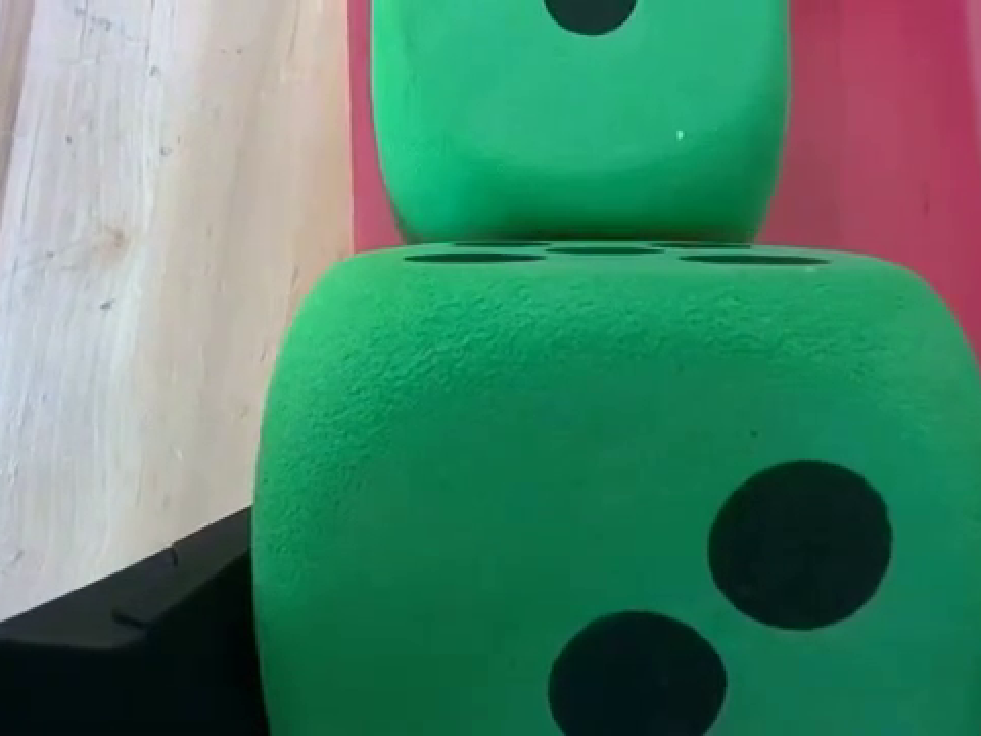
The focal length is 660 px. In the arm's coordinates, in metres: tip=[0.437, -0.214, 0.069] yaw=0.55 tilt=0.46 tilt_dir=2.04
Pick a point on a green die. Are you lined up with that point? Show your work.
Green die: at (630, 491)
Spot straight below the gripper: (604, 489)
Gap right in the image ≈ -0.004 m
Gap up in the image ≈ 0.003 m
Image right, in the arm's axes = (cos(yaw), sin(yaw)) = (cos(0.55), sin(0.55)) = (0.853, 0.523)
Image up, in the arm's axes = (-sin(yaw), cos(yaw)) = (-0.523, 0.853)
Move = gap right * image right + gap up * image up = -0.004 * (0.853, 0.523) + 0.003 * (-0.523, 0.853) = (-0.005, 0.000) m
Target = tip + move = (0.437, -0.214) + (-0.005, 0.000) = (0.432, -0.214) m
Length of the move = sqrt((-0.005)^2 + 0.000^2) = 0.005 m
Lined up (within 0.02 m)? 0.005 < 0.02, so yes
